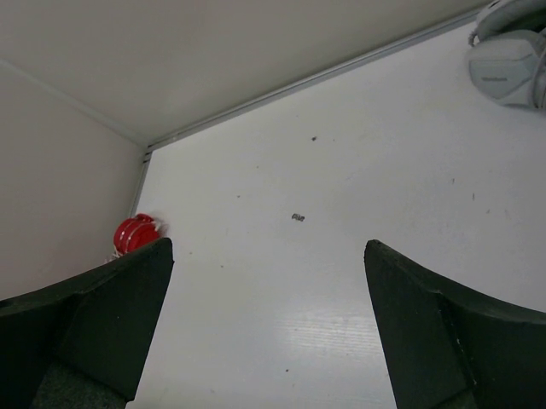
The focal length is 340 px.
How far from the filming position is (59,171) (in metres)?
0.879

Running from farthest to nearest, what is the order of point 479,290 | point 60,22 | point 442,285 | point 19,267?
point 19,267, point 60,22, point 479,290, point 442,285

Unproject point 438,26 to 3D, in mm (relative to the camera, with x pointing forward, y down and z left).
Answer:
(608, -322, -291)

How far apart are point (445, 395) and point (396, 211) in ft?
1.502

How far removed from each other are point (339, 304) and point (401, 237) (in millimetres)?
138

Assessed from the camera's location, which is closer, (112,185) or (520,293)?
(520,293)

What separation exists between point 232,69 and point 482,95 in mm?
527

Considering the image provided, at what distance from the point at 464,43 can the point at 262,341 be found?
607mm

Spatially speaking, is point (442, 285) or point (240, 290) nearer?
point (442, 285)

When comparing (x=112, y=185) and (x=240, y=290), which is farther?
(x=112, y=185)

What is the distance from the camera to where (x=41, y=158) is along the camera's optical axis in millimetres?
850

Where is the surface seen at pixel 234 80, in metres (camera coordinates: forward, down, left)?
(0.819, -0.298, 0.114)

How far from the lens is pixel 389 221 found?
0.512m

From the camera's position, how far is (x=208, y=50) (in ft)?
2.421

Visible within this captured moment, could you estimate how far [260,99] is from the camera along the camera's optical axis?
82.8 cm

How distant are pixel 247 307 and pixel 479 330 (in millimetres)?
573

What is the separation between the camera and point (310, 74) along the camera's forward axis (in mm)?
774

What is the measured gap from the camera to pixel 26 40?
751 millimetres

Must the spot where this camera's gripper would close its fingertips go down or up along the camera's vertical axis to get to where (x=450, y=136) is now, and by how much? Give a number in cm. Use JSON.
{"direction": "up", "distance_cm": 11.9}

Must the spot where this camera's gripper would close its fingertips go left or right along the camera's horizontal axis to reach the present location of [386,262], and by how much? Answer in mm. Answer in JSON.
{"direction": "right", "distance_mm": 43}

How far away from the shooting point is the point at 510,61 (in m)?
0.418

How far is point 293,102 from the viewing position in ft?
2.461

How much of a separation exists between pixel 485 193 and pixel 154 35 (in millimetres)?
697

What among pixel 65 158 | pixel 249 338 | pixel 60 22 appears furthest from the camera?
pixel 65 158

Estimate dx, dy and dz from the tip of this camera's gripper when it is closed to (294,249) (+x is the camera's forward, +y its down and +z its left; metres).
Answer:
(0.443, 0.064, -0.031)

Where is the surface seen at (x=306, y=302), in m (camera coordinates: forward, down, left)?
(0.539, 0.163, -0.042)

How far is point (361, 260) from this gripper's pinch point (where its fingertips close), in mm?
394
